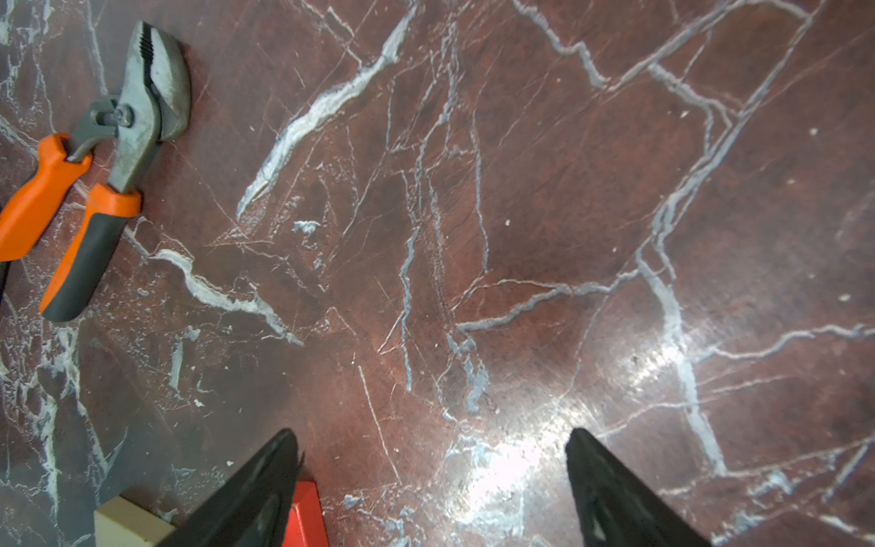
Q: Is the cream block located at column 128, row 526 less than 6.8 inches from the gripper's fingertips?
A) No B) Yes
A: A
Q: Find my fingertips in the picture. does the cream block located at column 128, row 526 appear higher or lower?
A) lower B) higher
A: A
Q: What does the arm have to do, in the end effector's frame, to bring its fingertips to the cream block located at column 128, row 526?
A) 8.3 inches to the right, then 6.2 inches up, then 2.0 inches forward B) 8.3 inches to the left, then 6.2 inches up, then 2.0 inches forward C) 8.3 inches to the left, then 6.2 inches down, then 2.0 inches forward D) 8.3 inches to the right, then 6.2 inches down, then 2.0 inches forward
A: C
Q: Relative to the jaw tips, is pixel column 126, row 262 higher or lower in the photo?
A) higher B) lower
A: A
